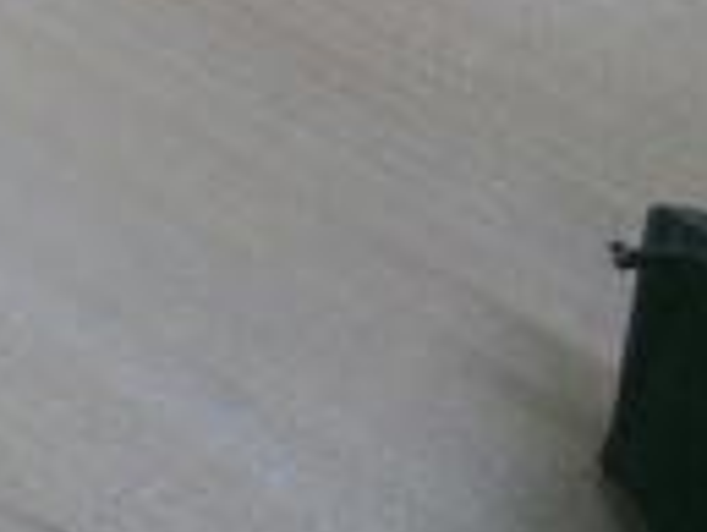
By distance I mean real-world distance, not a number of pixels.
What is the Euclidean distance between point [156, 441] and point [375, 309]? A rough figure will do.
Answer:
1 in
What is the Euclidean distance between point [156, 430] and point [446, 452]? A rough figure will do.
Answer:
1 in
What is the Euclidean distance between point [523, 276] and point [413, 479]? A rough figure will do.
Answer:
1 in
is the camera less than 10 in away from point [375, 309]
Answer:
yes
